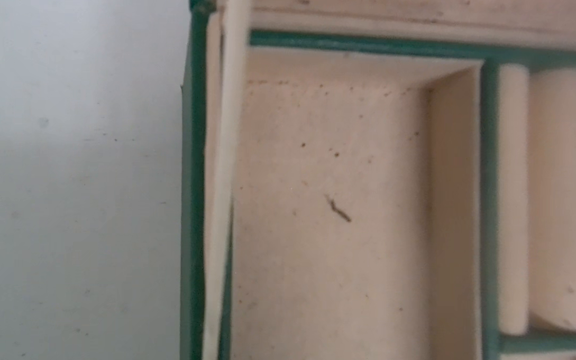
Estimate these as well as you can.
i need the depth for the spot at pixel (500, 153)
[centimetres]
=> Around 10 centimetres.
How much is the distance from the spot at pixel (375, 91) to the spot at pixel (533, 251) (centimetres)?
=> The distance is about 5 centimetres.
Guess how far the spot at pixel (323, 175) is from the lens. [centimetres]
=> Roughly 10 centimetres.
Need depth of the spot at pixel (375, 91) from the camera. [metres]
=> That's 0.10 metres.
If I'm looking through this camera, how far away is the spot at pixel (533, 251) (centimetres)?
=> Roughly 11 centimetres.
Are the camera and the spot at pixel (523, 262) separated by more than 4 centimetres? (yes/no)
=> Yes.
